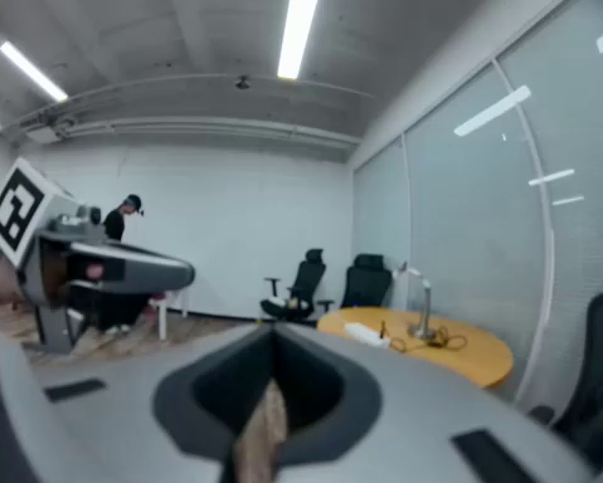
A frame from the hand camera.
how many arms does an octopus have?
Eight
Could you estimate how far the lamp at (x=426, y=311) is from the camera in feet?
2.8
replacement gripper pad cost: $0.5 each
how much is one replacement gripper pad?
A replacement gripper pad costs $0.5.
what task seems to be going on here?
It's not clear, but a gripper device seems to be in use or being moved around a room.
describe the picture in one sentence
A blurry wide-angle view from a gripper camera in a white-walled room, with frosted glass panels on the right, a yellow round-edged table, black office chairs, and a person in dark clothes on the left.
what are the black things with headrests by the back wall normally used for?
Sitting at a desk
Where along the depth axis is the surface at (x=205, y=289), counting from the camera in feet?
7.9
